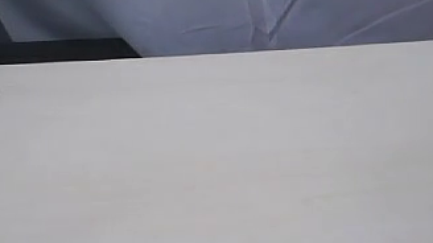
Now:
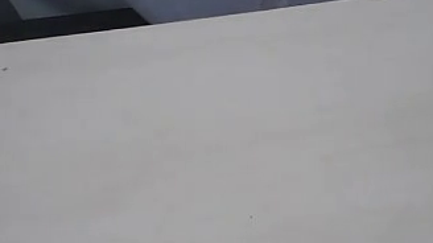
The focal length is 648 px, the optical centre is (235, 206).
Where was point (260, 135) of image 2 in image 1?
[244, 173]
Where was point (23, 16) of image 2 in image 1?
[14, 38]
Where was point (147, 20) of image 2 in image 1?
[138, 52]
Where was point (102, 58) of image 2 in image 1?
[91, 87]
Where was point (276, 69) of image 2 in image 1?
[263, 109]
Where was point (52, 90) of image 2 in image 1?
[39, 115]
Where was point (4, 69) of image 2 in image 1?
out of view
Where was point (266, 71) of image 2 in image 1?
[252, 111]
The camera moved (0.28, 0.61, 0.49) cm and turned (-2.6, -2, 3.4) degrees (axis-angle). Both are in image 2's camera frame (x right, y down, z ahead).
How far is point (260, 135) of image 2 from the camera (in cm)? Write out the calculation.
In image 1: (244, 173)
Lens distortion: small
Without the rotation = (244, 173) rotated by (2.6, 2, -3.4) degrees = (264, 142)
Shift in y = 142 - 135 = 7 px, too small to triangulate
Depth ~ 56.2 cm
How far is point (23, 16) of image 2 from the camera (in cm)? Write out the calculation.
In image 1: (14, 38)
Lens distortion: small
Without the rotation = (14, 38) rotated by (2.6, 2, -3.4) degrees = (26, 21)
Shift in y = 21 - 16 = 5 px, too small to triangulate
Depth ~ 100.8 cm
